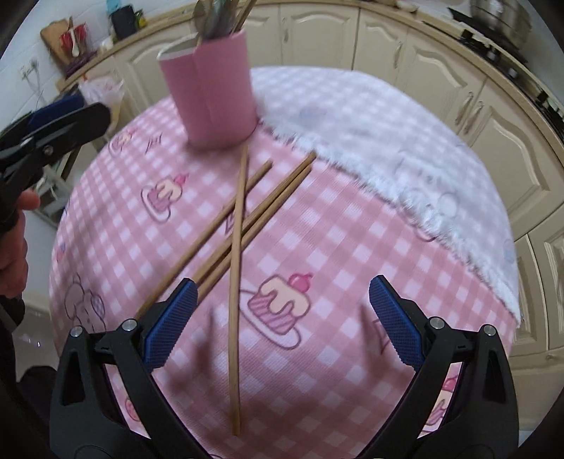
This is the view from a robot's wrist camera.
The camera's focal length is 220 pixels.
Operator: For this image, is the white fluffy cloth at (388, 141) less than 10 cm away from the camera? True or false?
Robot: False
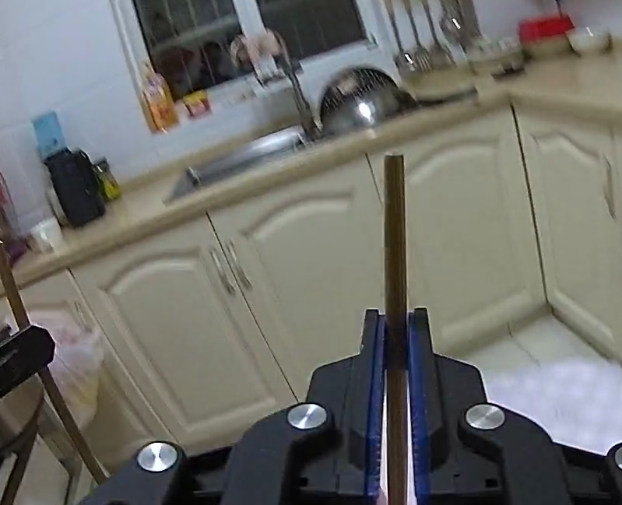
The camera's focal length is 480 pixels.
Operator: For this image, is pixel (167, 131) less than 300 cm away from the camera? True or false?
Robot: True
